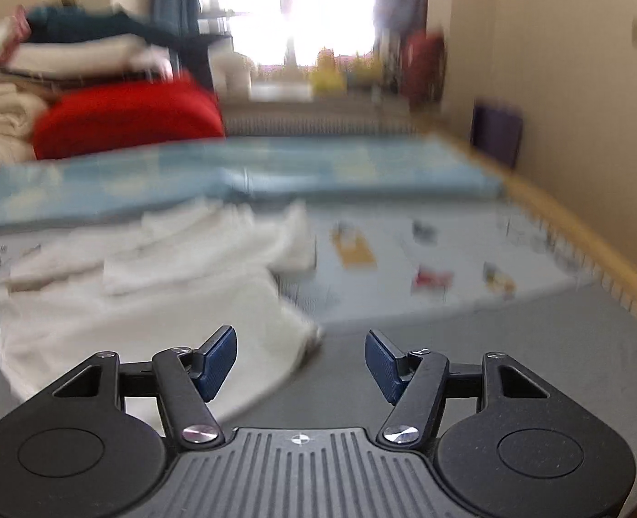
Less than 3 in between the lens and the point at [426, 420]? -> Yep.
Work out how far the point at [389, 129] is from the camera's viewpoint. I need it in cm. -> 140.0 cm.
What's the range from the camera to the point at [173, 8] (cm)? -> 137.9 cm.
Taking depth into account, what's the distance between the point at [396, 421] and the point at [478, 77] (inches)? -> 64.4 in.
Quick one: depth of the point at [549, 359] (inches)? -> 14.5 in.
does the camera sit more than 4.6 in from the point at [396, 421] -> Nope.
